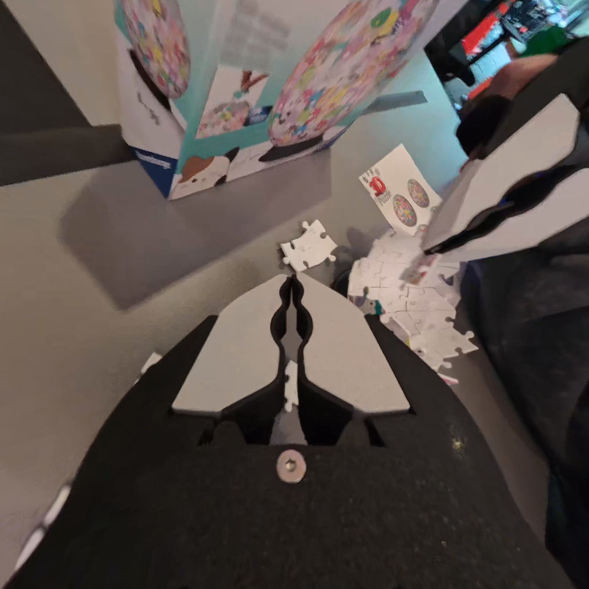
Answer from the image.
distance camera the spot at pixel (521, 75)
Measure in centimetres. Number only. 14.9
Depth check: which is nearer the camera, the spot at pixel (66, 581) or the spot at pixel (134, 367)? spot at pixel (66, 581)
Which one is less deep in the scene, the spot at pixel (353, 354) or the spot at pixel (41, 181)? spot at pixel (353, 354)
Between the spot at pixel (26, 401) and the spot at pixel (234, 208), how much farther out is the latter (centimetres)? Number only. 7.9
